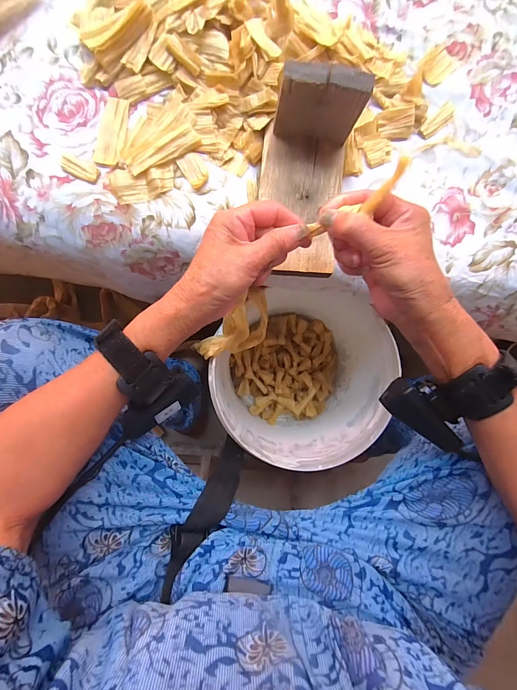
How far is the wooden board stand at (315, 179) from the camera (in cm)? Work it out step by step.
Edges: (330, 62), (284, 272)
True size ~ 20.2 cm
Size in the image = sqrt((330 - 284)**2 + (272 - 62)**2) = 215 px
Focal length ~ 330 px
Depth = focal length * true size / size in the image = 330 * 20.2 / 215 = 31.0 cm
